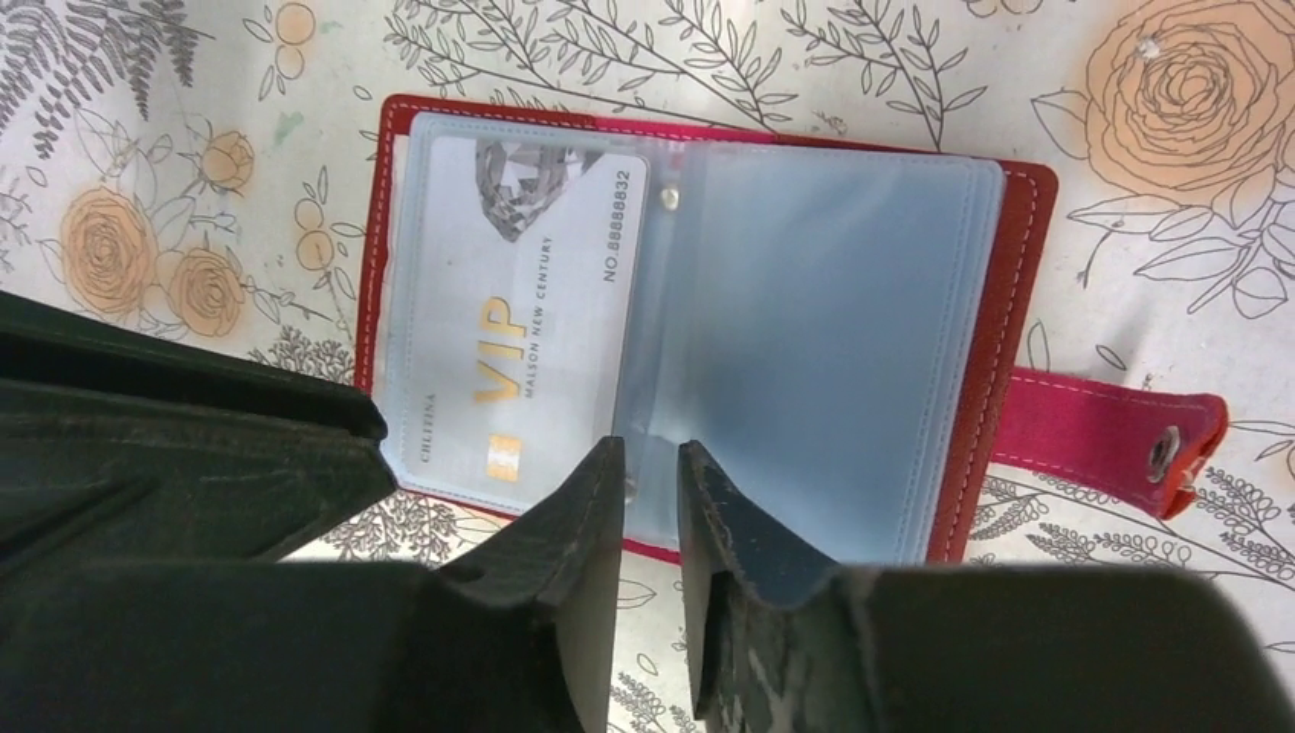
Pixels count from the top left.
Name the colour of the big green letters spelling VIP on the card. They're gold, not green.
Before I go further, how long is the credit cards at pixel x=512, y=298 in millimetres? 89 mm
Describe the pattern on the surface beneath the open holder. It has a floral pattern of orange blooms and dark-outlined leaves on a pale background.
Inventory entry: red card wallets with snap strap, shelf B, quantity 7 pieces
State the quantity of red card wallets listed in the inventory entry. 7 pieces
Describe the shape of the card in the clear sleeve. The card is a flat rectangle with rounded corners.
